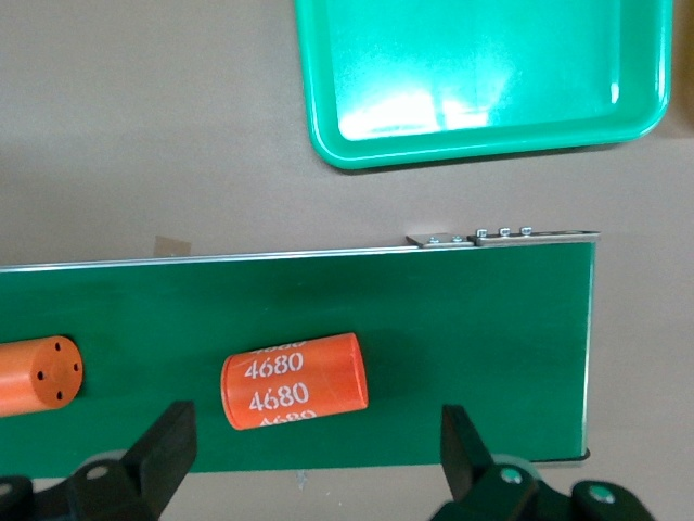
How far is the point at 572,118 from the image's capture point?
0.314 meters

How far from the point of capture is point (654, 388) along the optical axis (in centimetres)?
34.9

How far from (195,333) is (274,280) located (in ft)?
0.209

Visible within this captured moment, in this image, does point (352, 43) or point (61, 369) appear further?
point (352, 43)

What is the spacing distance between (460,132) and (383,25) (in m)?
0.097

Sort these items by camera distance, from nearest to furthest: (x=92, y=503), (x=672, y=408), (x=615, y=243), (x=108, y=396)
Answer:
(x=92, y=503) → (x=108, y=396) → (x=615, y=243) → (x=672, y=408)

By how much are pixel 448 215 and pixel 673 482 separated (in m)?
0.308

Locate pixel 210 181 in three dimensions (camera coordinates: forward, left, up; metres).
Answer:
(0.329, 0.109, 0.063)

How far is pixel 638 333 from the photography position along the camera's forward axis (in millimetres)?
342

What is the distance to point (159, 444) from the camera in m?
0.122

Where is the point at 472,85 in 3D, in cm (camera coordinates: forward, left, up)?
(31.3, -9.2, 13.3)

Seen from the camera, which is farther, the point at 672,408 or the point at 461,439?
the point at 672,408

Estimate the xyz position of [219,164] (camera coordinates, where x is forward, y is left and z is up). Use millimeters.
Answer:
(326, 101, 76)

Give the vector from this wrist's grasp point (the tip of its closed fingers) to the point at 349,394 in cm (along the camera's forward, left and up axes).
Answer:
(7.0, -1.1, -1.4)

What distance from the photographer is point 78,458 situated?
288 millimetres

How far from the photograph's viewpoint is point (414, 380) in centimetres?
27.7

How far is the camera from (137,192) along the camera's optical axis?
33.1 centimetres

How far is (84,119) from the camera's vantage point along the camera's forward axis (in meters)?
0.323

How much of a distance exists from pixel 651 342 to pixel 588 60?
0.230 meters

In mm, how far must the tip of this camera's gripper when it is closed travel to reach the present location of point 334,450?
139

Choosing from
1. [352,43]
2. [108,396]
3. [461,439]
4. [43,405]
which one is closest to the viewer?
[461,439]

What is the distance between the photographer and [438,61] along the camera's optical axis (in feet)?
1.019

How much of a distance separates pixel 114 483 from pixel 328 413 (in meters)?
0.148

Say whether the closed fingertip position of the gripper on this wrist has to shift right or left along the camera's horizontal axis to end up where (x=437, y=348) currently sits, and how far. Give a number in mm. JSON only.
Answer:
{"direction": "right", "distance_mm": 68}

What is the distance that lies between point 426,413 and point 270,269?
0.462 feet

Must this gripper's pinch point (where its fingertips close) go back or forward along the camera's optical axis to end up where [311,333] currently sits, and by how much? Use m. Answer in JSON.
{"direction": "forward", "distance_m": 0.109}

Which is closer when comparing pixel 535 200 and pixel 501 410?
pixel 501 410
